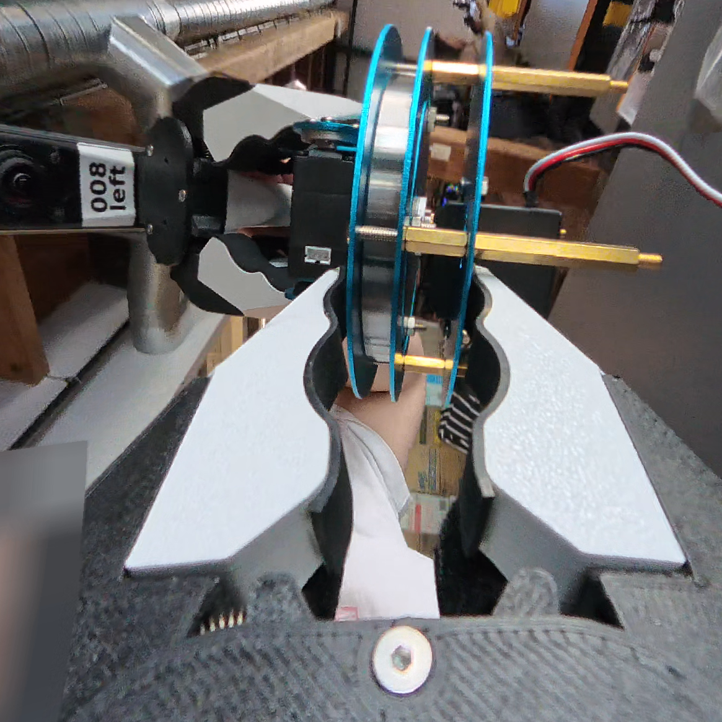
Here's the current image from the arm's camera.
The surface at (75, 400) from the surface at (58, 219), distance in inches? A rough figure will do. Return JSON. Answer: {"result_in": 124}
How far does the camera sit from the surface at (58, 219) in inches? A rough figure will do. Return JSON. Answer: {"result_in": 9}
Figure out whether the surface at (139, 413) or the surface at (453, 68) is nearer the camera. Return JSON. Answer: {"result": "surface at (453, 68)"}
